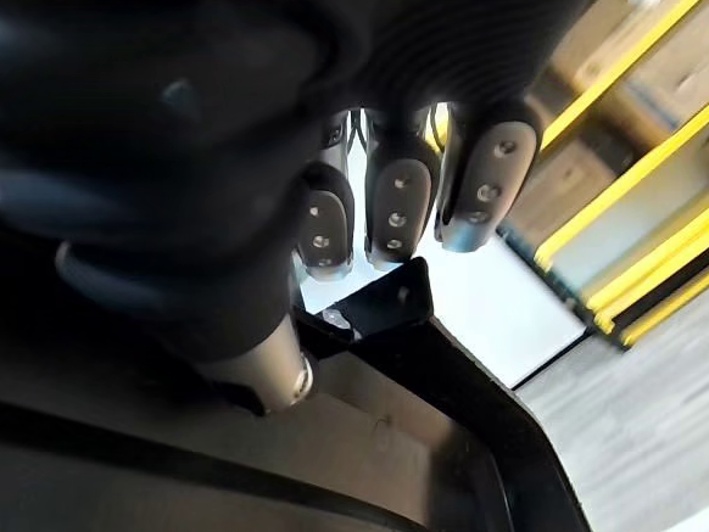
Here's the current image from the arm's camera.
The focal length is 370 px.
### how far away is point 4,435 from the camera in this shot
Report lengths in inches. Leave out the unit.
2.8

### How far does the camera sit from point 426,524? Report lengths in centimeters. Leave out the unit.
14.9

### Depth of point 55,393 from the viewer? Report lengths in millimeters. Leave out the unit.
82

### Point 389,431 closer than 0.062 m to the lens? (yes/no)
No

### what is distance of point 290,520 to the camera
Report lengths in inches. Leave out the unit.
4.6

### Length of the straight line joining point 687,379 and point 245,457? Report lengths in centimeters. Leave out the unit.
147.4

